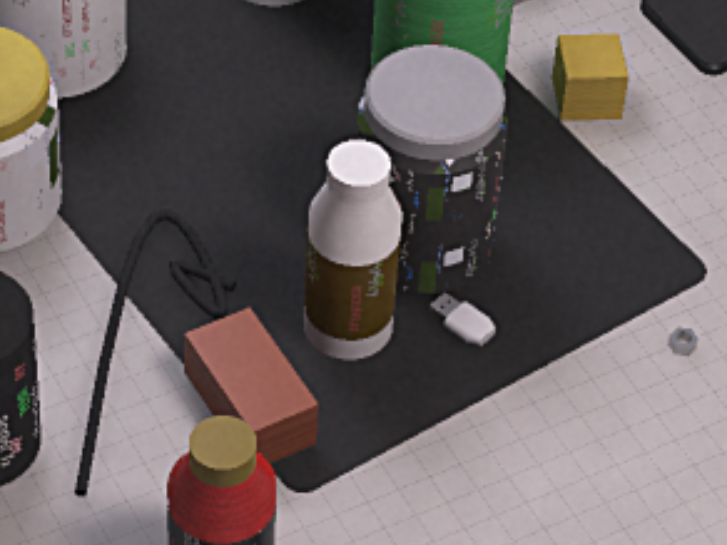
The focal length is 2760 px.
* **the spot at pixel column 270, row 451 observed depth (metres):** 1.33
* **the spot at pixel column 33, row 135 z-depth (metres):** 1.37
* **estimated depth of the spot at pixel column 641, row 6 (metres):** 1.56
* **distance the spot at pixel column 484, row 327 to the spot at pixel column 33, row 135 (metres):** 0.25
